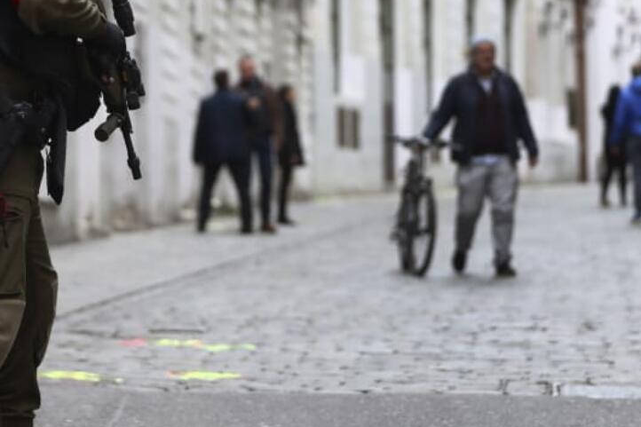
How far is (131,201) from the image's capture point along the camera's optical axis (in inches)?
824

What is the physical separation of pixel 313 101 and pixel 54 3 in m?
30.7

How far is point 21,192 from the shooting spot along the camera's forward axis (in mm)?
5122

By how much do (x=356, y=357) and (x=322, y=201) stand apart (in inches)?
914

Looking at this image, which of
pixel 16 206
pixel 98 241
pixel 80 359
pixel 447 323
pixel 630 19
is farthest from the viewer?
pixel 630 19

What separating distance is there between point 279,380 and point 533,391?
3.74 ft

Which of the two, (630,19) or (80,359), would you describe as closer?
(80,359)

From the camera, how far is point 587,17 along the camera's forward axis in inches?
1985

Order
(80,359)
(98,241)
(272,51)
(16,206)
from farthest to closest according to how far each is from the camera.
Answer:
(272,51)
(98,241)
(80,359)
(16,206)

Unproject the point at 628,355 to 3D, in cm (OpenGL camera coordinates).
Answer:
(148, -68, -907)

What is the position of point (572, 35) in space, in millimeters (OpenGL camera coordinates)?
(6582, 4666, -49110)

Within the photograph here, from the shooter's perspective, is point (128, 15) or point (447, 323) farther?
point (447, 323)

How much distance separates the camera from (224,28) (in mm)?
28124

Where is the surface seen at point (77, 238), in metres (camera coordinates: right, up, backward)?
(-2.34, -0.24, -18.12)

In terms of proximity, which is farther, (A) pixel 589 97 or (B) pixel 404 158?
(A) pixel 589 97

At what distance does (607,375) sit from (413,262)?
5.86 meters

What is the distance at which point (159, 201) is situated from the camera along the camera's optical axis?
2218cm

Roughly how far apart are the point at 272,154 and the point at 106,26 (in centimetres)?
1551

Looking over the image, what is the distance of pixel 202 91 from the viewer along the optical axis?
26.0 metres

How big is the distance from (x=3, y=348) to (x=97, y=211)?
45.8 feet

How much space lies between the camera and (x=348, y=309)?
11523mm

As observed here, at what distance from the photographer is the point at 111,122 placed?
525 cm

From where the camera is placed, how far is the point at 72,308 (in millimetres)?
11436
